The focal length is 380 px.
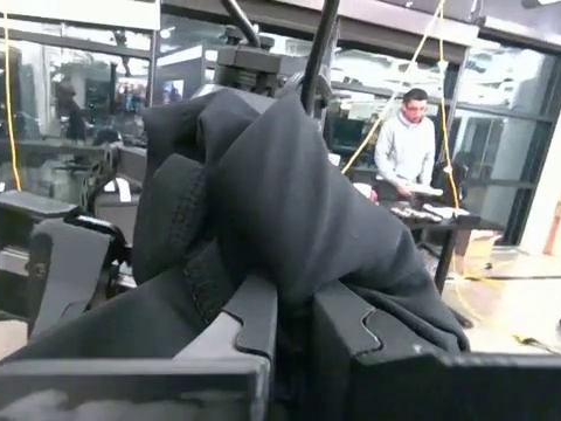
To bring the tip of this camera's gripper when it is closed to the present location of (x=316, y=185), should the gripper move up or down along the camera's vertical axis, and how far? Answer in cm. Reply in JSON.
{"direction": "up", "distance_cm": 2.5}

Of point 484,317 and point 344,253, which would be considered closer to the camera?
point 344,253

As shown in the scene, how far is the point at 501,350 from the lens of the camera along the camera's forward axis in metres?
2.545

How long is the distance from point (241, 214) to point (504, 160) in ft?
15.858

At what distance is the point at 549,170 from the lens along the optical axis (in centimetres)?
424.2

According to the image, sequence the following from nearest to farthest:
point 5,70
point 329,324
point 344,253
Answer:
1. point 329,324
2. point 344,253
3. point 5,70

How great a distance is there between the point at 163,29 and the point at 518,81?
3529 millimetres

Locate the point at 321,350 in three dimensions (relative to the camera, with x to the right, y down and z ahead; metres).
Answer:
(0.008, 0.027, 0.075)

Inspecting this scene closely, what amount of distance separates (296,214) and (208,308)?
37mm

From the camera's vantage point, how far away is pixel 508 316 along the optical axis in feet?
9.933

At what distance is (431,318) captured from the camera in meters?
0.104

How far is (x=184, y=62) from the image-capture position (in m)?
0.957

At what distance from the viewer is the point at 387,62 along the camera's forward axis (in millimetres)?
3631

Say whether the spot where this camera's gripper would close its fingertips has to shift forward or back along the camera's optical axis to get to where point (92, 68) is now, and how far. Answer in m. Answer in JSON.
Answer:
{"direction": "forward", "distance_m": 2.876}

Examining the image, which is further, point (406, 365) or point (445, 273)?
point (445, 273)

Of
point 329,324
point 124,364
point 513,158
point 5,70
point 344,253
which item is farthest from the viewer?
point 513,158

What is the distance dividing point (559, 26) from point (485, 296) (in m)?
2.749

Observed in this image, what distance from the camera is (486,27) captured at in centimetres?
361.9

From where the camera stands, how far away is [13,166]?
294.8 centimetres

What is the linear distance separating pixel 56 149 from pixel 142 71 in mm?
968

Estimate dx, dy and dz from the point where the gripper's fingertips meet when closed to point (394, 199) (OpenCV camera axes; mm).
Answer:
(804, -98, 2659)

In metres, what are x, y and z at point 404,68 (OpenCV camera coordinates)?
(1.179, -1.357, 3.686)

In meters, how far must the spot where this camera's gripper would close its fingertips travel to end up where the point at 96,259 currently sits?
0.102

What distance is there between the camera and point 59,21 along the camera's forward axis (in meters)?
2.809

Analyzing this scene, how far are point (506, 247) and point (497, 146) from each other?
122.6 cm

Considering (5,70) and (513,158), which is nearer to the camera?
(5,70)

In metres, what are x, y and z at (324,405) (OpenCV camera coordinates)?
(0.008, 0.038, 0.075)
